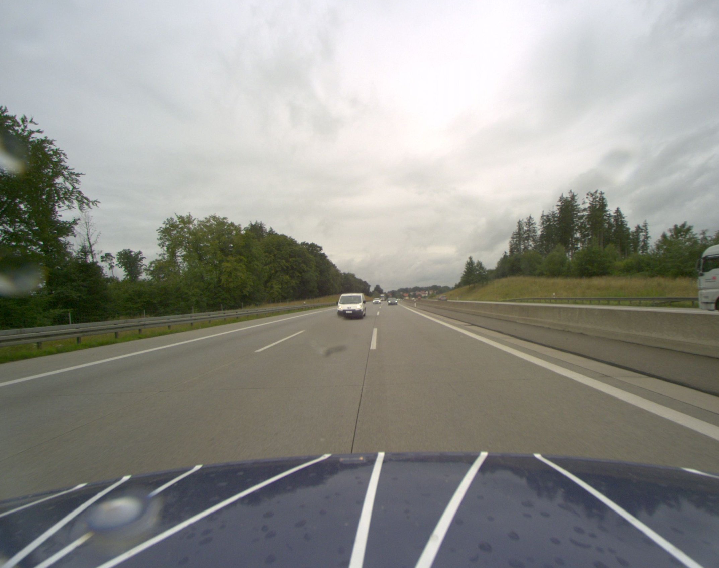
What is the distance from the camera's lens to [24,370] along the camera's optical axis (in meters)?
8.83

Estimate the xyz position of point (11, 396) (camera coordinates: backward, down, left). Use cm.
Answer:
(-626, 217, 661)

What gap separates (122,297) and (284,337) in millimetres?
40988

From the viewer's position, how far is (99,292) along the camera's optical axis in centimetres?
4129

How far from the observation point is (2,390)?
22.0 ft

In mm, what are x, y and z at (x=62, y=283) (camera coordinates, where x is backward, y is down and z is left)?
(-38230, 95, 34261)

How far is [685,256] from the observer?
117 ft

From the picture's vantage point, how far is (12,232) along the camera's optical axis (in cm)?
2974

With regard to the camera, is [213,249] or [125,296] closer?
[125,296]

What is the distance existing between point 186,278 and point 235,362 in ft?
155

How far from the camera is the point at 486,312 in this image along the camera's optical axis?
754 inches

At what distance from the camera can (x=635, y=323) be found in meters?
7.68

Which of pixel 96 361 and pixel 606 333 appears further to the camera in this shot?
pixel 96 361

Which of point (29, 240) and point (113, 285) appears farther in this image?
point (113, 285)

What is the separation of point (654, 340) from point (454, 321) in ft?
35.5

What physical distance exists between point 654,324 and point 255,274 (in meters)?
62.0

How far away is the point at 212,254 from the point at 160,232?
1068 cm

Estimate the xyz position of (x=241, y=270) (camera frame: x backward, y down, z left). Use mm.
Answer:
(-56565, -2187, 20677)

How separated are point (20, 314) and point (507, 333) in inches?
1710

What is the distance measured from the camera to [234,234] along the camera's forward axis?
6587cm

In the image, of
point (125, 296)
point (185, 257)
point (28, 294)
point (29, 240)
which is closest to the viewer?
point (29, 240)

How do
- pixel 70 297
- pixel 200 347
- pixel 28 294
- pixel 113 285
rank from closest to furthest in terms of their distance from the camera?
pixel 200 347 < pixel 28 294 < pixel 70 297 < pixel 113 285

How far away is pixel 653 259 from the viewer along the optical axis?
144 ft
